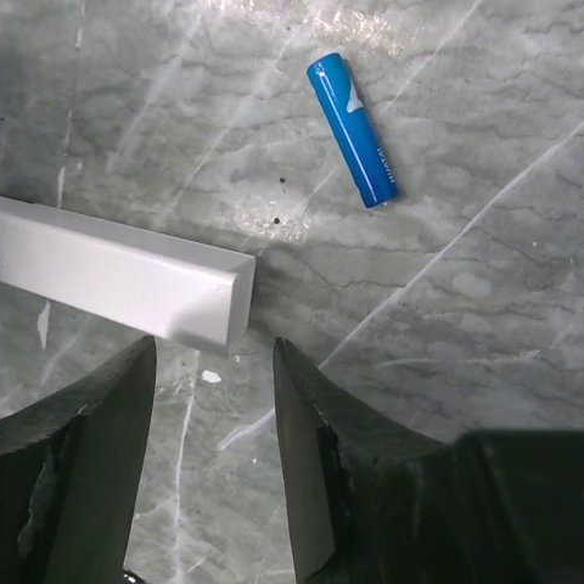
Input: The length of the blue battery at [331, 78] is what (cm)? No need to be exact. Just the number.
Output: 4
